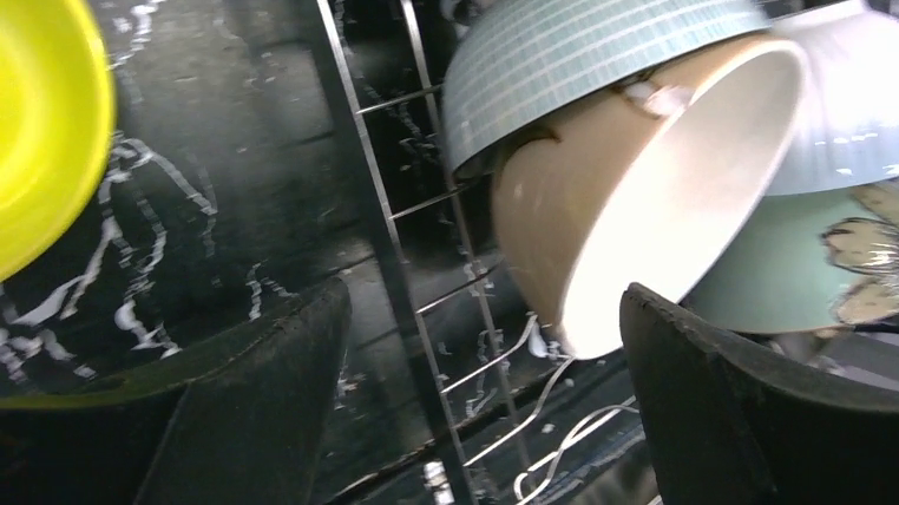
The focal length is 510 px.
The distance separating the blue-patterned bowl seen at [637, 2] from the fingertips is 3.4 inches.
For alignment with the beige bowl seen at [630, 183], the direction of travel is right.
Measured sideways from the fingers, the position of the lime-yellow round bowl seen at [57, 85] is 4.9 inches to the left.
